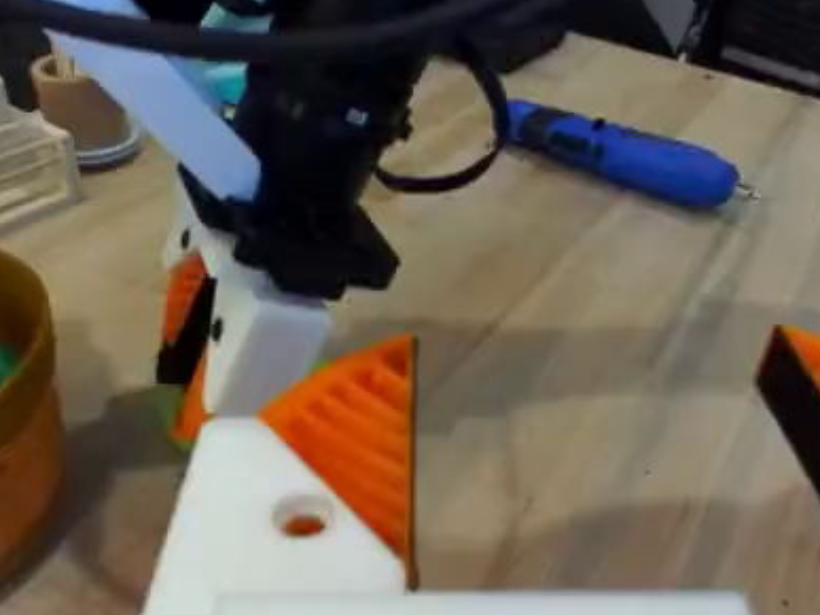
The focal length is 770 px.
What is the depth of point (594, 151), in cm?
62.3
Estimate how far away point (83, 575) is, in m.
0.314
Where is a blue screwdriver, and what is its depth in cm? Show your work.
Position in the image: (670, 168)
Endpoints: (614, 180), (629, 127)
Size in pixels = √((629 − 614)² + (180 − 127)²) = 55 px
True size ≈ 4.3 cm
Distance from the camera = focal length × true size ÷ size in pixels = 770 × 4.3 ÷ 55 = 60.2 cm
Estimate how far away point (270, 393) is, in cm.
30.0
